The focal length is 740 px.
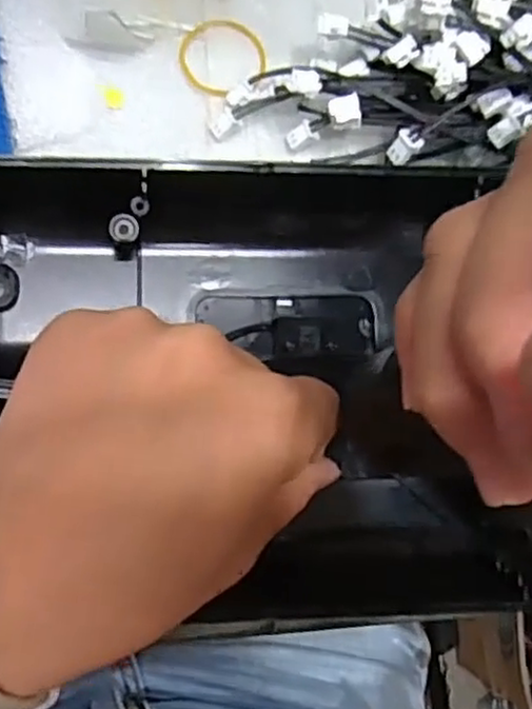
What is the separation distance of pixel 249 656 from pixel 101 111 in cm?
32.9

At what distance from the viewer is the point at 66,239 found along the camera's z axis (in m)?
0.249

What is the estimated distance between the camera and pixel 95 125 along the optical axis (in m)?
0.253

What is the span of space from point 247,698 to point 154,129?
314mm

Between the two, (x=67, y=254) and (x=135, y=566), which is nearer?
(x=135, y=566)

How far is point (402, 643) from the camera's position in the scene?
0.488m

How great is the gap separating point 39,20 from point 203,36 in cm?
5.7

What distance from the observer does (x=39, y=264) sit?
0.793 feet

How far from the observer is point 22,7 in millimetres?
244

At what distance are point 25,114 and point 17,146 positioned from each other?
1.2 cm

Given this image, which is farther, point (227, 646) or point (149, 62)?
point (227, 646)

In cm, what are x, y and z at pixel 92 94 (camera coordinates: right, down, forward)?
(-6.1, -9.1, 25.3)

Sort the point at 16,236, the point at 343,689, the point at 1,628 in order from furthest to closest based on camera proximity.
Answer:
the point at 343,689, the point at 16,236, the point at 1,628

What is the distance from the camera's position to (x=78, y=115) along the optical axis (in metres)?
0.251

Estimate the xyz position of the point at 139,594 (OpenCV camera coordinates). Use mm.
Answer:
(-29, 54, 166)

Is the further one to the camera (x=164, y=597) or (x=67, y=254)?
(x=67, y=254)

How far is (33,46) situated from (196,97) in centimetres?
5.8

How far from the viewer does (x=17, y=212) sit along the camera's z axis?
0.242 m

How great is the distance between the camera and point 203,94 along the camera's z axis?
0.263 metres

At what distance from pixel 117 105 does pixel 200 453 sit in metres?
0.148

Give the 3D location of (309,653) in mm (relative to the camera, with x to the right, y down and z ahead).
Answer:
(25, 180, 454)

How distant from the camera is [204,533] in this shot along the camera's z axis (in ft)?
0.542

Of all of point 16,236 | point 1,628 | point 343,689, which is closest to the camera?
point 1,628
